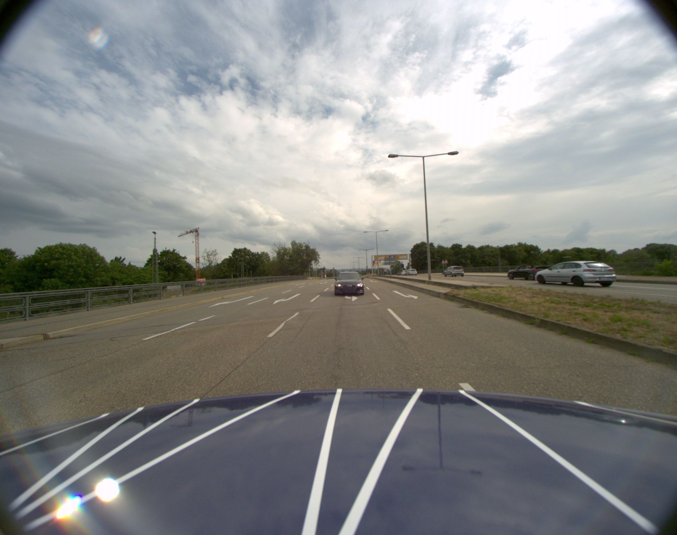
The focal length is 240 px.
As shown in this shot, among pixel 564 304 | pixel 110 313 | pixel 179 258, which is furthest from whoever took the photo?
pixel 179 258

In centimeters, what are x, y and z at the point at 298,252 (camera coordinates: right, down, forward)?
(-1060, -445, 6121)

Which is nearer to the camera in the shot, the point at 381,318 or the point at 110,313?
the point at 381,318

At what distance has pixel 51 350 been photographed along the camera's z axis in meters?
5.98

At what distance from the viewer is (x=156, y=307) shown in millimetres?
12297

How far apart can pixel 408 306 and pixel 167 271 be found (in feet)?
276

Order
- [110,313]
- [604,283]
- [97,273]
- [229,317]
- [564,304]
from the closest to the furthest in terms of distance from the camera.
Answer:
1. [564,304]
2. [229,317]
3. [110,313]
4. [604,283]
5. [97,273]

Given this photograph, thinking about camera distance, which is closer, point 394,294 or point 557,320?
point 557,320

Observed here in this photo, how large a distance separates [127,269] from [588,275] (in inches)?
3304

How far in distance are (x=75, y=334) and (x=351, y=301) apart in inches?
403

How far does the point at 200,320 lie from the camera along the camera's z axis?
8921 mm

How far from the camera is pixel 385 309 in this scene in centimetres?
1003

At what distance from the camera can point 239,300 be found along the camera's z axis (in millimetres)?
15146

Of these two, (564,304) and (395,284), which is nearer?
(564,304)

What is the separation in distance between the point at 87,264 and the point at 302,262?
48802mm

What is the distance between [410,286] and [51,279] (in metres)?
73.0

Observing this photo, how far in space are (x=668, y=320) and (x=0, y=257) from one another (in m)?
109

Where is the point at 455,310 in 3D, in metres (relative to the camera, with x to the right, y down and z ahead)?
(4.62, 1.60, 9.52)

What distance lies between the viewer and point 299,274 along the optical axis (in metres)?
62.0

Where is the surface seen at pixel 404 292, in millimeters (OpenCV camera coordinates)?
(4519, 1589, 16644)

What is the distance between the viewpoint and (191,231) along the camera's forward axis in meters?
78.4

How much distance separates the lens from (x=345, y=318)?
8558mm

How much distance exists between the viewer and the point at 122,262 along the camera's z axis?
72.2 metres
